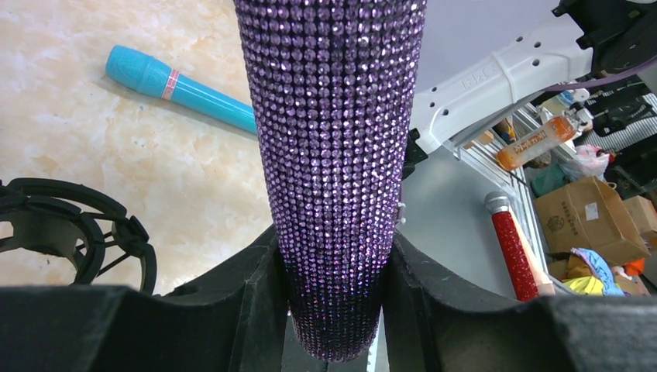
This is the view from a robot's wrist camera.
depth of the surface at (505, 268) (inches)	27
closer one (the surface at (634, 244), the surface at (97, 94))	surface at (97, 94)
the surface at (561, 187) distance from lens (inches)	114
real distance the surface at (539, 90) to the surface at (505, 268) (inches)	17
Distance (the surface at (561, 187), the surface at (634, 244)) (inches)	27
